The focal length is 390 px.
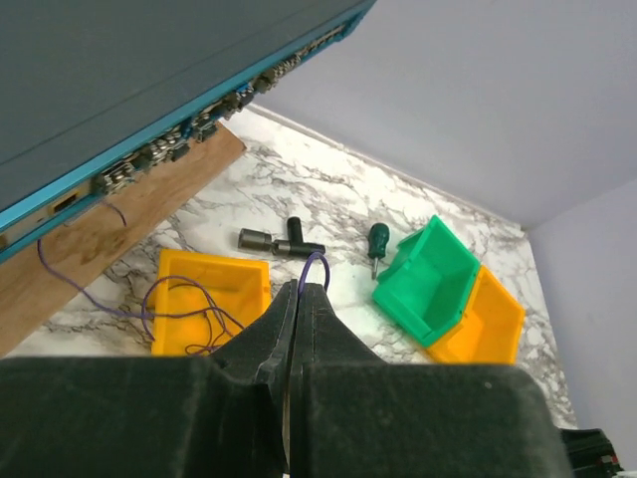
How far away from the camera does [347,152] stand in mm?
734

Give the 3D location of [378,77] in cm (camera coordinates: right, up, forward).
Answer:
(9.0, 26.2, 61.1)

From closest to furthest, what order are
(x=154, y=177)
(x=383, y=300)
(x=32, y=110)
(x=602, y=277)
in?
(x=32, y=110) → (x=154, y=177) → (x=383, y=300) → (x=602, y=277)

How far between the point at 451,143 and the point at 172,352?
596mm

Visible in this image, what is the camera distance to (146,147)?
19.6 centimetres

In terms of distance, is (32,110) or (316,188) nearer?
(32,110)

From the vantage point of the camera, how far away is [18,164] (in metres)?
0.150

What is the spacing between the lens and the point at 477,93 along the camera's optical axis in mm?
628

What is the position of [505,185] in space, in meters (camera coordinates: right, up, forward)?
(0.397, 0.125, 0.836)

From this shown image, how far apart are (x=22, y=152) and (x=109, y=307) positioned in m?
0.309

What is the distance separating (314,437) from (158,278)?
0.391 metres

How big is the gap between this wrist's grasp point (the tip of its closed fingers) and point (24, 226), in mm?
125

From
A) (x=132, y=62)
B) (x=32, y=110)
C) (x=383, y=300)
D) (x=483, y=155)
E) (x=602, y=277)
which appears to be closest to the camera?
(x=32, y=110)

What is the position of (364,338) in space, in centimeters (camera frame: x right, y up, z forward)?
(6.4, -13.9, 57.6)

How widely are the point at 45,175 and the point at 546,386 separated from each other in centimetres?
86.3

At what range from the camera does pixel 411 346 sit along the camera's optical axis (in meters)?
0.616

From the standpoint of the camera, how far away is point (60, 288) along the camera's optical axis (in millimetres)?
393

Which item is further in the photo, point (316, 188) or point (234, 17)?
point (316, 188)

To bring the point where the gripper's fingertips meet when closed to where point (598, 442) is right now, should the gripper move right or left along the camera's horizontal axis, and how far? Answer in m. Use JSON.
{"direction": "right", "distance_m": 0.305}

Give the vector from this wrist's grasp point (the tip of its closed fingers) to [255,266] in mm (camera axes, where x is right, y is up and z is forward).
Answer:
(-68, -7, 293)

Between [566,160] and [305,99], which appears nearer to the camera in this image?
[305,99]

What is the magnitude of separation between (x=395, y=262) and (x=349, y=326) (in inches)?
5.20

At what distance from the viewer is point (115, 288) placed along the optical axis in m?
0.431

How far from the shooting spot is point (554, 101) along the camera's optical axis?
2.078ft

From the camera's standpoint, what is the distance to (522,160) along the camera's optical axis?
764 millimetres

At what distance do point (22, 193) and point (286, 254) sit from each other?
0.408 m

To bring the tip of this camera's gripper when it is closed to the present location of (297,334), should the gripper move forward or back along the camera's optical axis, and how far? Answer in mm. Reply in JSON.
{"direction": "back", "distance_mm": 53}
